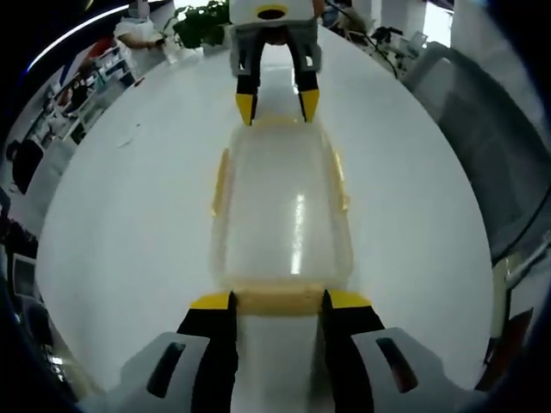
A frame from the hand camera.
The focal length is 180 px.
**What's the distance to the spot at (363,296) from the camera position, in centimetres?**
Approximately 12 cm.

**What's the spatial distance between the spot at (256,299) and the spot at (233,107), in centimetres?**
Around 26 cm, point to point.

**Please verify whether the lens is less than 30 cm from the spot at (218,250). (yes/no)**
yes

